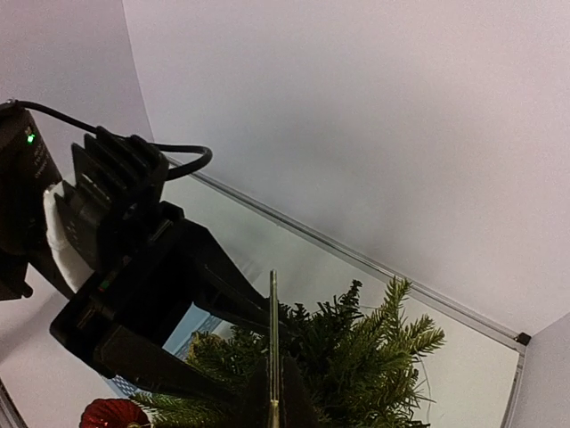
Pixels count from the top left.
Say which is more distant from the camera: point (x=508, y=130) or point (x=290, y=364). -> Point (x=508, y=130).
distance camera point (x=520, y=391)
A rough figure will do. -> 42 centimeters.
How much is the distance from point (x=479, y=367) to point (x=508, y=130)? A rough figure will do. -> 45 centimeters.
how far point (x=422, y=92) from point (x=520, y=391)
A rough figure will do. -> 62 centimeters.
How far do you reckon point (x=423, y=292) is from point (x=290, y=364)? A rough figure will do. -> 61 centimeters.
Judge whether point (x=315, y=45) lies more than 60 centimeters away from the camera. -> No.
